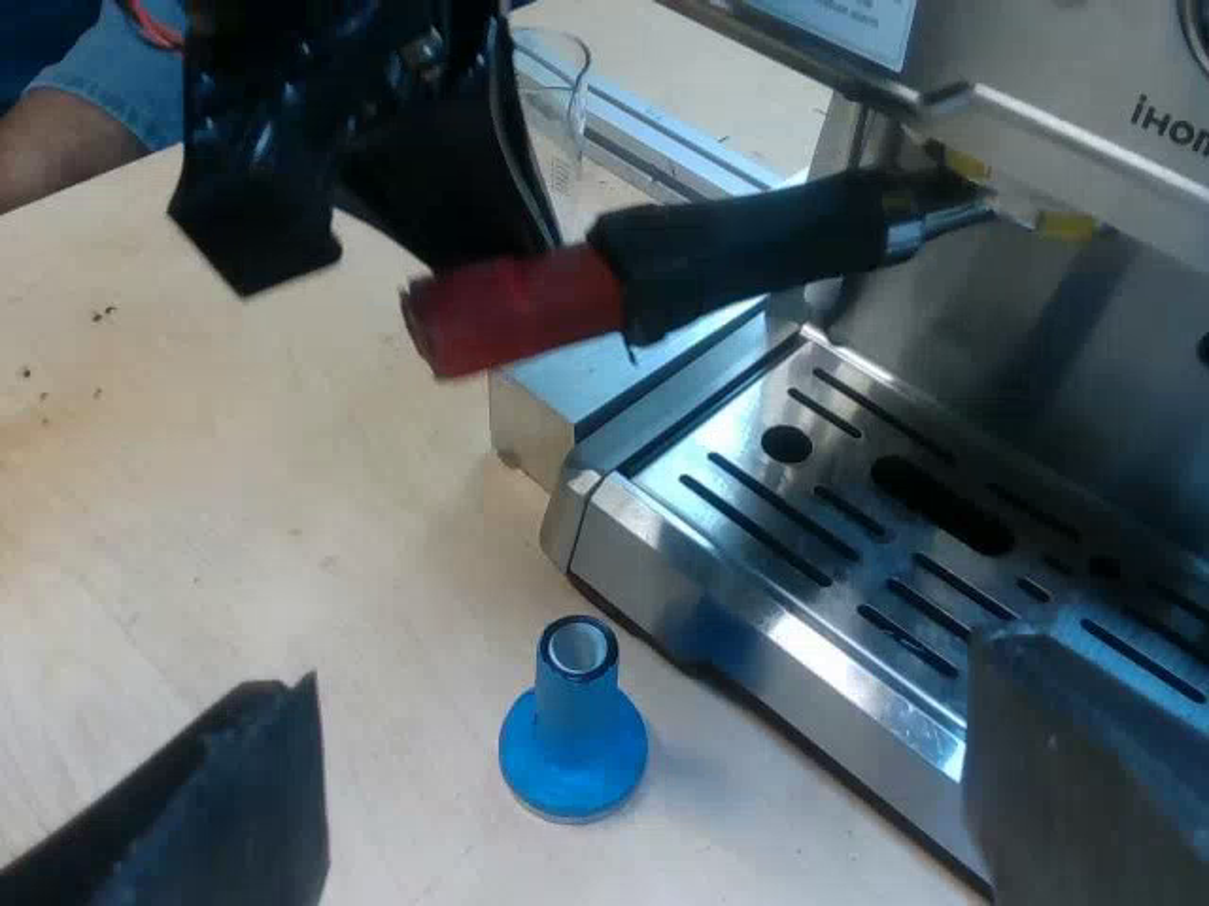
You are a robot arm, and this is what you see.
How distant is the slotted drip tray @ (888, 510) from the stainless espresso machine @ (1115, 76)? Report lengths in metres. approximately 0.205 metres
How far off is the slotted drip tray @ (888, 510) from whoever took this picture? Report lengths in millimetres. approximately 410 millimetres
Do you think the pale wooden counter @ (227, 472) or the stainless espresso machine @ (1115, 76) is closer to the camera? the stainless espresso machine
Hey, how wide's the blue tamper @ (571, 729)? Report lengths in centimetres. approximately 4.8 centimetres
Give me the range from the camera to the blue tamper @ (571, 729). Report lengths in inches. approximately 14.2 inches
